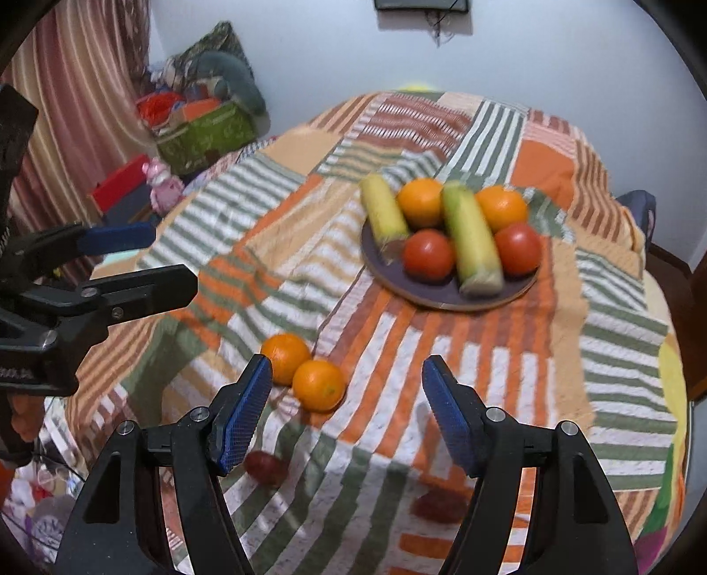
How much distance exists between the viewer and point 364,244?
0.891ft

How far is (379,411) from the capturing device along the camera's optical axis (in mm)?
164

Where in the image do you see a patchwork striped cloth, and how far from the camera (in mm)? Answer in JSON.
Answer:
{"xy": [464, 354], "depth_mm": 186}

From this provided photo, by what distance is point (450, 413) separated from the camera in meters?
0.082

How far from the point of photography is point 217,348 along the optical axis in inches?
8.23

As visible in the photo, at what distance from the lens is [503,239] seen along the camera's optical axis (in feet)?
0.681

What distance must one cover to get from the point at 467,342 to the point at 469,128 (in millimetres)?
441

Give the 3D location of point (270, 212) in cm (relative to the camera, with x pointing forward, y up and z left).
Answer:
(35.7, 11.2, 10.3)

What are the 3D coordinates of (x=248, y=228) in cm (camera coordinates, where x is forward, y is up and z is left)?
(34.0, 8.5, 12.8)

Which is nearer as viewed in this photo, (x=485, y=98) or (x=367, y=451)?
(x=367, y=451)

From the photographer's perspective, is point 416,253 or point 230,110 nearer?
point 416,253

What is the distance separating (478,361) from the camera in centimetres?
17.9

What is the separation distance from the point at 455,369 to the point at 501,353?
0.133 feet

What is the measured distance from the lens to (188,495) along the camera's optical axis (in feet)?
0.140

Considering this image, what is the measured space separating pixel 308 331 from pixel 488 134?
47.9 cm

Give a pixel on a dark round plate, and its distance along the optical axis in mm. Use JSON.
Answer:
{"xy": [442, 299], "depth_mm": 214}

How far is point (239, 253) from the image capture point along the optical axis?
0.281 meters

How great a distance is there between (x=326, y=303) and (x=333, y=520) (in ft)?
0.551

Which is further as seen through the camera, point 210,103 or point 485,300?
point 210,103
